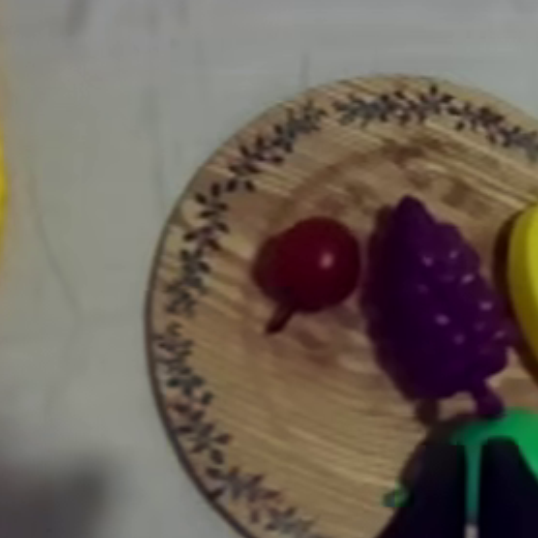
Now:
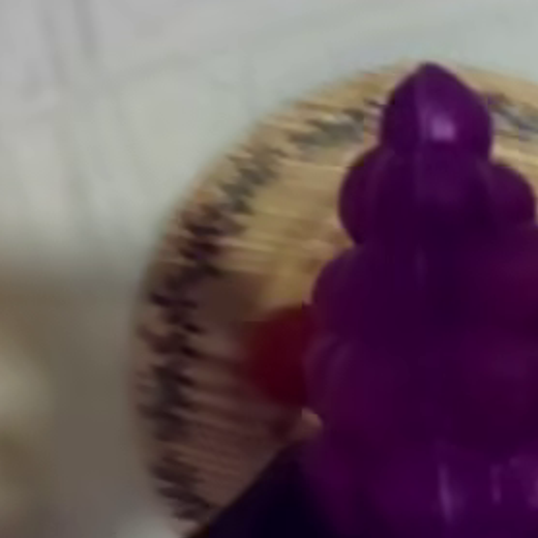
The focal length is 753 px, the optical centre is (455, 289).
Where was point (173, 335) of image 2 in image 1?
[203, 228]
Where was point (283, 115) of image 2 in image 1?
[330, 86]
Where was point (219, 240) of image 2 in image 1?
[261, 164]
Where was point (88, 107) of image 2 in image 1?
[170, 42]
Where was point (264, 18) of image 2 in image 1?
[324, 16]
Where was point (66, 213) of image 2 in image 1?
[133, 117]
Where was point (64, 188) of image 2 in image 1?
[136, 97]
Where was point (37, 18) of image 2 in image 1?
out of view
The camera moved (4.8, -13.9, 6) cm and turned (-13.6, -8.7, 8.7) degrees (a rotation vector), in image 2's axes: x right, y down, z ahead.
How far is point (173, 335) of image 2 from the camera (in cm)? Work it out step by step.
Same point in image 1: (203, 228)
Lens distortion: too large to triangulate
Depth by eye ≈ 35.4 cm
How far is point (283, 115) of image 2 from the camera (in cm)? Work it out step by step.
Same point in image 1: (330, 86)
Lens distortion: too large to triangulate
Depth by eye ≈ 36.7 cm
